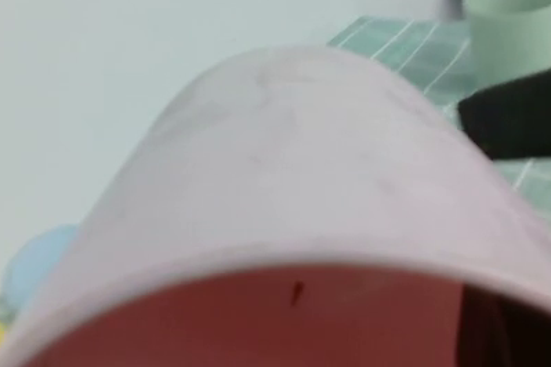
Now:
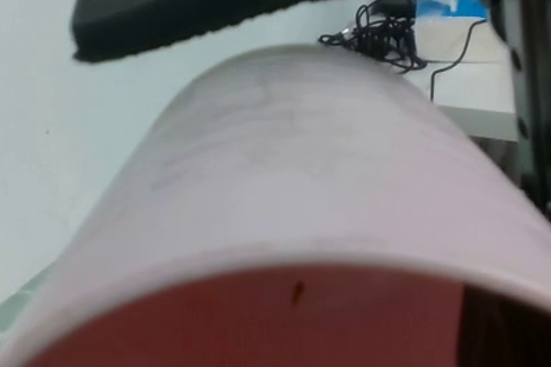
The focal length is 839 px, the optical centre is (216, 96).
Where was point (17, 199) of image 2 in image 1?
[208, 58]
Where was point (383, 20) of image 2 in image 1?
out of view
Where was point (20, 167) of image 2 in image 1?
[210, 28]
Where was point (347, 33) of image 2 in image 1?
out of view
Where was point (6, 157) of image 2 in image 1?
[198, 19]
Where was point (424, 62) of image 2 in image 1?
out of view
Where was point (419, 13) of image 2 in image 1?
out of view
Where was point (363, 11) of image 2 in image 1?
out of view
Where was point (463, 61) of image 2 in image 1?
out of view
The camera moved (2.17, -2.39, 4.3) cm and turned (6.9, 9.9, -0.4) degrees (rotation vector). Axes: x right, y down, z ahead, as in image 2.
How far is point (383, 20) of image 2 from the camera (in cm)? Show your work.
Same point in image 1: out of view, so can't triangulate
Depth by eye ≈ 97.4 cm
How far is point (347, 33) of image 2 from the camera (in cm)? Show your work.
Same point in image 1: out of view, so can't triangulate
Depth by eye ≈ 97.6 cm
